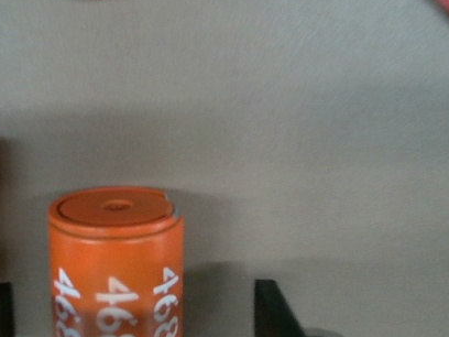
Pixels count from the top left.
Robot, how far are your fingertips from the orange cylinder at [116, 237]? 2.0 inches
